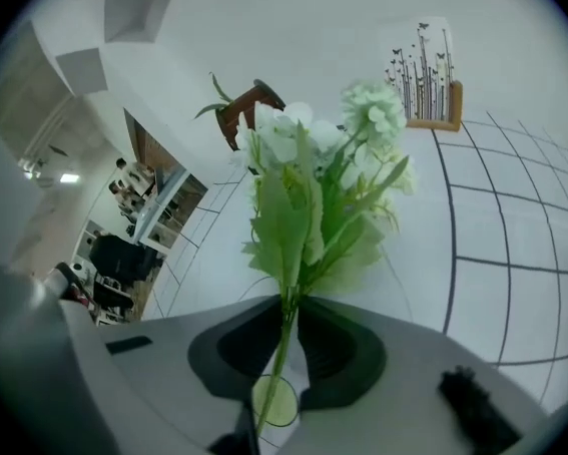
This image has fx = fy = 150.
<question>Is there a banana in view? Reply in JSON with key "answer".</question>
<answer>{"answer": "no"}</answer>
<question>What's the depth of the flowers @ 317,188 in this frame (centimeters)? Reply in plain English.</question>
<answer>About 9.2 cm from the camera.</answer>
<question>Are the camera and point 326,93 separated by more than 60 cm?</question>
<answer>nope</answer>
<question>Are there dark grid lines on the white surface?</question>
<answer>Yes, there are.</answer>
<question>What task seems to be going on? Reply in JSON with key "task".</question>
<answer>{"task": "holding a bunch of artificial-looking white flowers in the gripper, perhaps to arrange or place them"}</answer>
